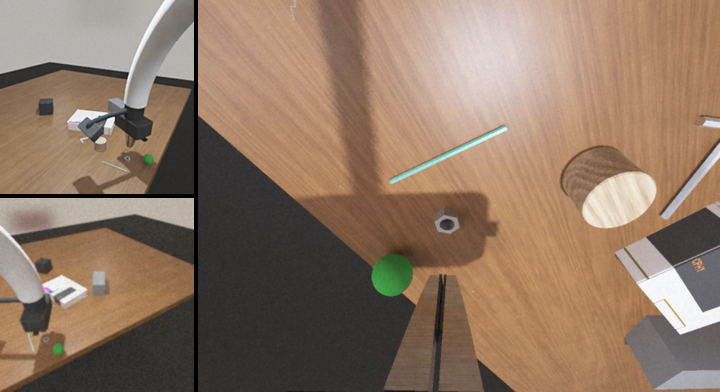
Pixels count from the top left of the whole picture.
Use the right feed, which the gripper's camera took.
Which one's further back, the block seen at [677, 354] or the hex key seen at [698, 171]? The farther one is the block.
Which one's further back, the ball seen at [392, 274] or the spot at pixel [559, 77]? The farther one is the ball seen at [392, 274].
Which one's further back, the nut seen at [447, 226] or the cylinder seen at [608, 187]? The farther one is the nut.
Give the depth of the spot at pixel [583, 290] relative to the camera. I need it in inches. 9.6 in or so.
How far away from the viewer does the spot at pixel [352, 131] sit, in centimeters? Close to 14.0 cm.
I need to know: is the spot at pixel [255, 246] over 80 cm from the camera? yes
